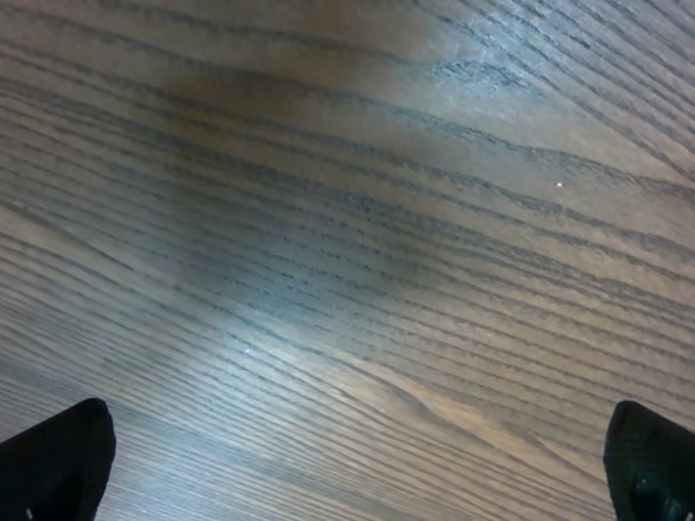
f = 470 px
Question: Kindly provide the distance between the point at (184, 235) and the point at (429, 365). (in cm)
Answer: 11.1

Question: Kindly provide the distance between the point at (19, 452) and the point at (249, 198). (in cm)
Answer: 11.0

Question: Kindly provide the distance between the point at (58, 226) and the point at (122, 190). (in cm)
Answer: 2.9

